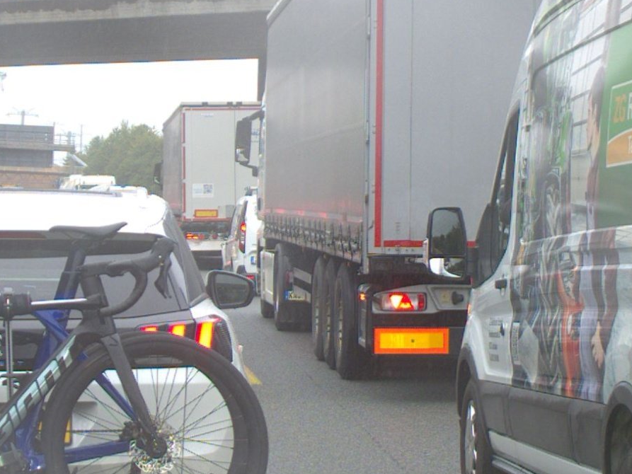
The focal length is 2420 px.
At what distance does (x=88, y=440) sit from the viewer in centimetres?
775

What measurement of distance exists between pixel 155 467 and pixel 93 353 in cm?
39

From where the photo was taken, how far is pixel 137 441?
7.45 metres

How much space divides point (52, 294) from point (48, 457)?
49 cm

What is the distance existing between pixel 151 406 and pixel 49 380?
0.32 m

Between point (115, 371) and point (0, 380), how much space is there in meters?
0.40

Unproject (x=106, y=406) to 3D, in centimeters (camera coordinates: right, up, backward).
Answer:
(-66, -53, -759)

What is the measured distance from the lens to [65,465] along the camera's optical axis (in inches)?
281

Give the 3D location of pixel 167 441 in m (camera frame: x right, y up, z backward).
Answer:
(-0.44, -0.61, -7.24)

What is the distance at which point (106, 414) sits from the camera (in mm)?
7520

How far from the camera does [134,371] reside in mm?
7260

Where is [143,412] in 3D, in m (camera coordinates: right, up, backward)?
(-0.53, -0.53, -7.39)

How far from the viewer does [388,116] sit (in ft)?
60.5

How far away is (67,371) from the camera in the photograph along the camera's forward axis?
734 centimetres

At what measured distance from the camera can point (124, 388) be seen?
24.6ft

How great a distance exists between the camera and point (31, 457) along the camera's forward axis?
7.20 meters
